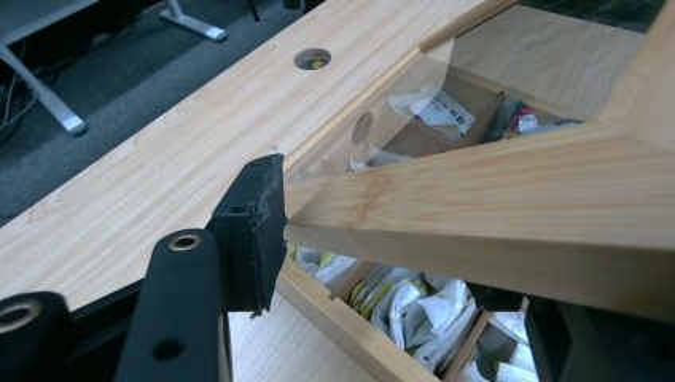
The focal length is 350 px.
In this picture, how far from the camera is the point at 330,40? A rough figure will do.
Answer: about 476 millimetres
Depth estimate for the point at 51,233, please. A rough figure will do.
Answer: about 326 millimetres
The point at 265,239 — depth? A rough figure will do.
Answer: about 90 millimetres
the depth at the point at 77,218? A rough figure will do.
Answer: about 334 millimetres
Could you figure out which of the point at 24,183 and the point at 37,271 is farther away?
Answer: the point at 24,183
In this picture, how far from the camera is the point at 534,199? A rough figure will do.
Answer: about 66 millimetres
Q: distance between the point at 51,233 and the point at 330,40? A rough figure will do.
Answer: about 391 millimetres
